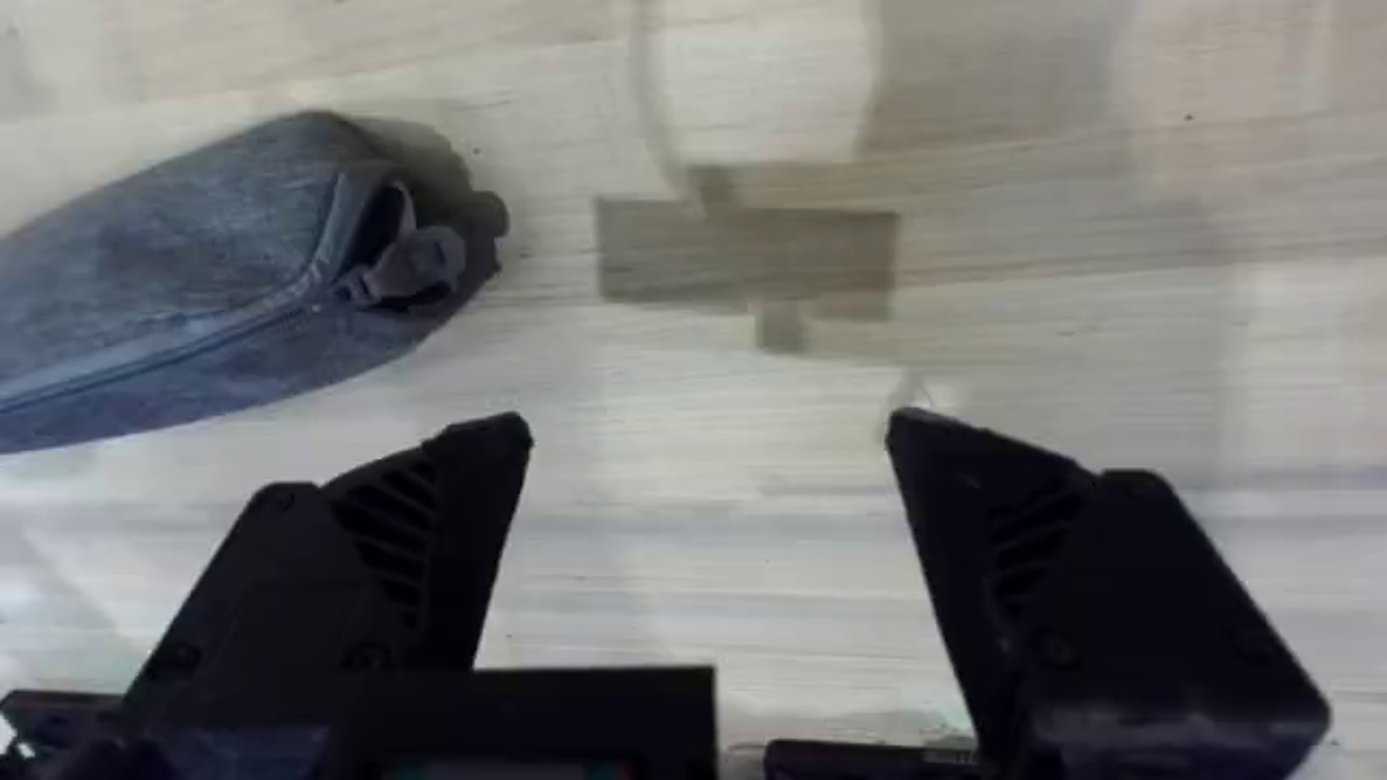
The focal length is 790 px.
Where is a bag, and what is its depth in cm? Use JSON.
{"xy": [206, 274], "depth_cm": 23.8}
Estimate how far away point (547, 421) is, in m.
0.327
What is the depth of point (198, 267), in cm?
24.0
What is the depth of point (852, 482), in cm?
31.5
